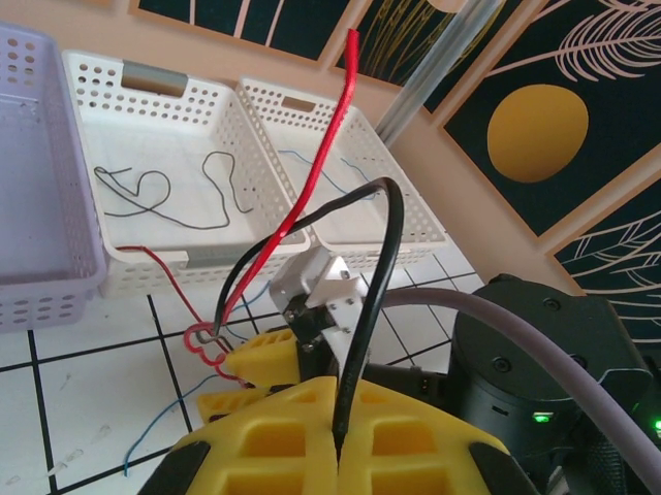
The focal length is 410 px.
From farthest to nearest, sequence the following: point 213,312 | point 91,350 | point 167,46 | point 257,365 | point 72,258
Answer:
point 167,46
point 213,312
point 72,258
point 91,350
point 257,365

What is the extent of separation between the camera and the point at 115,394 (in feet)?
1.109

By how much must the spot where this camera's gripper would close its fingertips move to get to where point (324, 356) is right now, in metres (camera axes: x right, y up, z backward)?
(-0.003, -0.023, -0.125)

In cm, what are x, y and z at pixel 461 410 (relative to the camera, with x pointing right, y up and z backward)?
(5.7, -6.9, -17.4)

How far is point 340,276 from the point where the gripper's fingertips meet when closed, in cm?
12.3

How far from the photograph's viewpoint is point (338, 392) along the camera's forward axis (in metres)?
0.073

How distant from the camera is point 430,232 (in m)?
0.651

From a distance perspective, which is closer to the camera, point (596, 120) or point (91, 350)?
point (91, 350)

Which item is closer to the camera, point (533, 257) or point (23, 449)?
point (23, 449)

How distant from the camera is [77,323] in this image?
1.172 feet

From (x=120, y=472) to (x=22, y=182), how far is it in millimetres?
302

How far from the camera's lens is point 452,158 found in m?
0.868

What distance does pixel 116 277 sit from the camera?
13.96 inches

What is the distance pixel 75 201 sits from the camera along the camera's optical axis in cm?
36.3

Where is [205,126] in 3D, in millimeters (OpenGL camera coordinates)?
(-181, 182, -598)

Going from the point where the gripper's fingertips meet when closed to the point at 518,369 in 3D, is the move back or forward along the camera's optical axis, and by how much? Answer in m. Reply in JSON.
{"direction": "forward", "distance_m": 0.058}

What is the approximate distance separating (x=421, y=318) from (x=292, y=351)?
0.385 m

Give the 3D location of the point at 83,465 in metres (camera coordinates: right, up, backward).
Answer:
(-0.181, -0.159, -0.298)

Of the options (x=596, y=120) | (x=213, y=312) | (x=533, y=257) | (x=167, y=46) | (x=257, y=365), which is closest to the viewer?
(x=257, y=365)

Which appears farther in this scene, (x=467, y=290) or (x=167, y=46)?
(x=467, y=290)

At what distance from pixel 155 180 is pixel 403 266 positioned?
1.254ft

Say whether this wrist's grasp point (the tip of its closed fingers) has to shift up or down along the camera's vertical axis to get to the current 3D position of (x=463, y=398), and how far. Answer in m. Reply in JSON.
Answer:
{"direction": "down", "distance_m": 0.028}

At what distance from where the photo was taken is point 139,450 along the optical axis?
322 millimetres

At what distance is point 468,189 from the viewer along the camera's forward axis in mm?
849

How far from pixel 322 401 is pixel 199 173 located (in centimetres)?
52.0

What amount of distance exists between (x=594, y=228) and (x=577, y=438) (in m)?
0.624

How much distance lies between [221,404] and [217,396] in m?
0.011
